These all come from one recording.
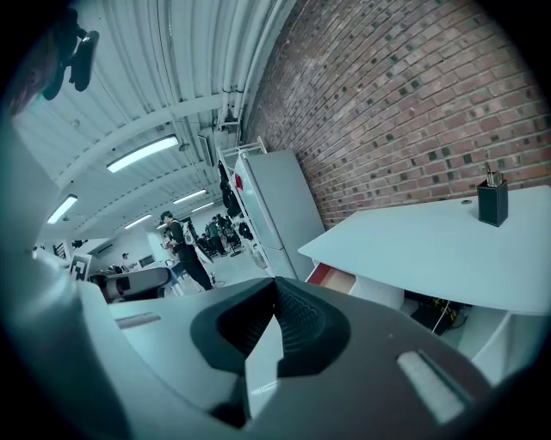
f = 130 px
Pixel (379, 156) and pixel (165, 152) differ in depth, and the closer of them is pixel (379, 156).
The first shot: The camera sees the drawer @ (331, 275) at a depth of 69.3 cm.
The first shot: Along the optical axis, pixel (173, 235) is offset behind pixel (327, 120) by 94.4 cm.
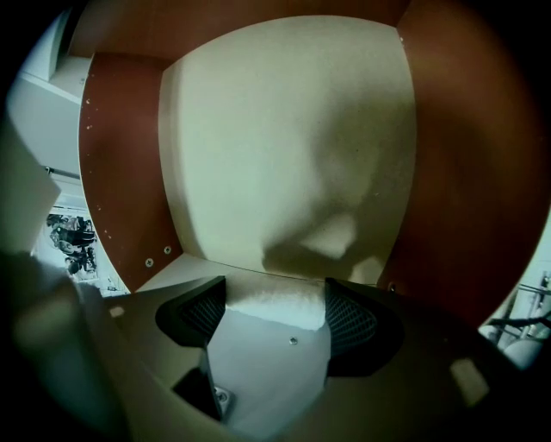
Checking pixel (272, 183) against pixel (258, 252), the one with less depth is pixel (272, 183).
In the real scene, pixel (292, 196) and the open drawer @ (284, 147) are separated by 3.9 cm, point to point.
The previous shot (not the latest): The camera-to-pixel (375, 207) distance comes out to 78.1 cm.
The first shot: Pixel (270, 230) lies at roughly 103.9 cm from the camera.
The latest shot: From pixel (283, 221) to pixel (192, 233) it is 12.0 cm.
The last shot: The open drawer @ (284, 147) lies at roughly 9.2 cm from the camera.
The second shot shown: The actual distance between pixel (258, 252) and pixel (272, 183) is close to 7.2 cm.
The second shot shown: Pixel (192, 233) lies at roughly 14.9 cm from the camera.
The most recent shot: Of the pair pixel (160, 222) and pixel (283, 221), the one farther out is pixel (160, 222).
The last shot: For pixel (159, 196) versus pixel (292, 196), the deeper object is pixel (159, 196).
